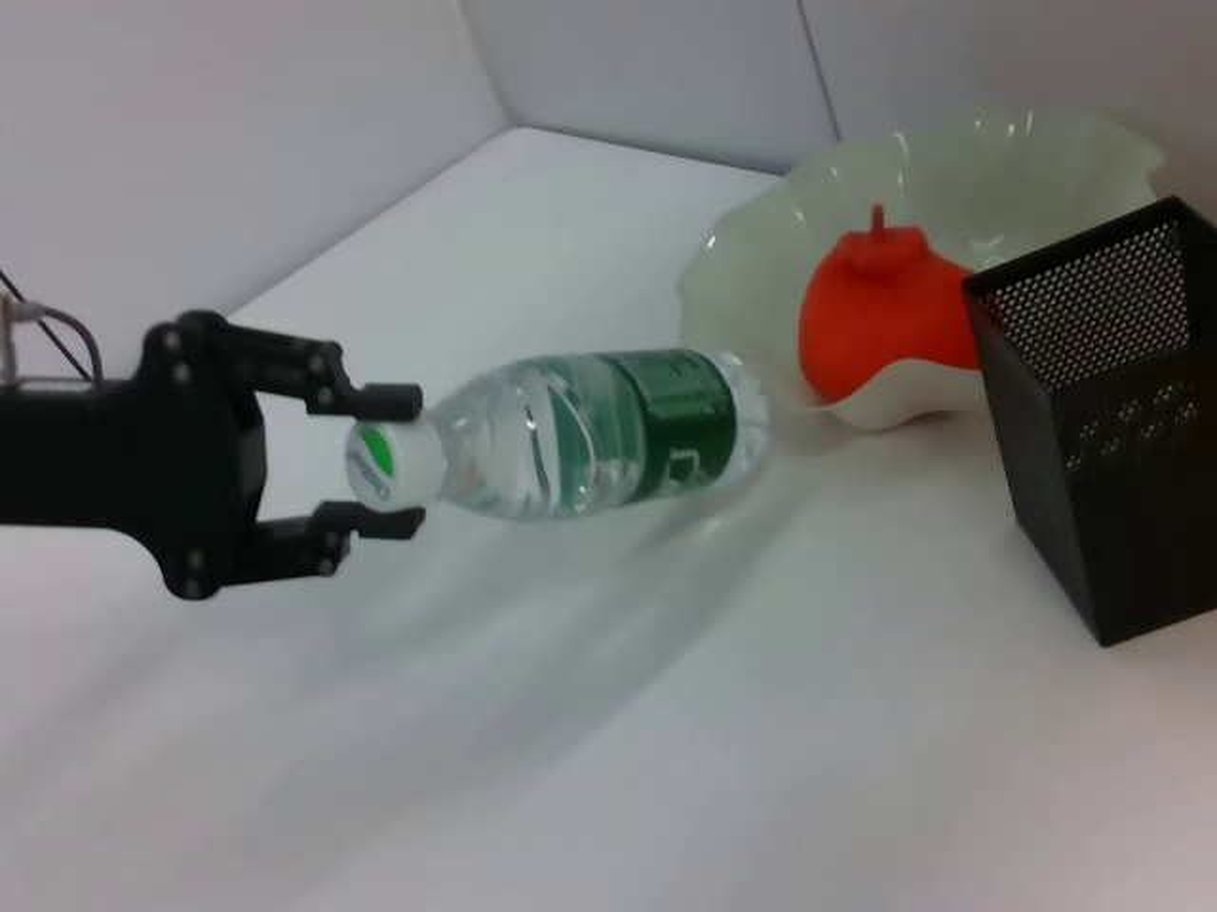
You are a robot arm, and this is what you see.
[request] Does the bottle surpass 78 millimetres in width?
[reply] No
